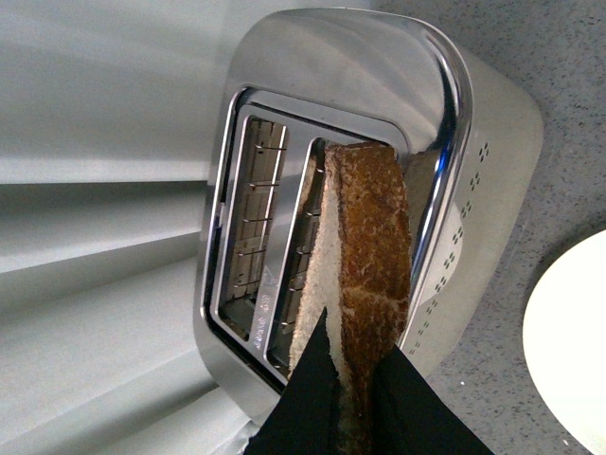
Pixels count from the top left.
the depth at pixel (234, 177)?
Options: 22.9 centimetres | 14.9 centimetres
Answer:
22.9 centimetres
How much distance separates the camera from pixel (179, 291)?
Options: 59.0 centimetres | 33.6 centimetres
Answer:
33.6 centimetres
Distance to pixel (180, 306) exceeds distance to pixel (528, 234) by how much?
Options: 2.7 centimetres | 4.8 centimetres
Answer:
4.8 centimetres
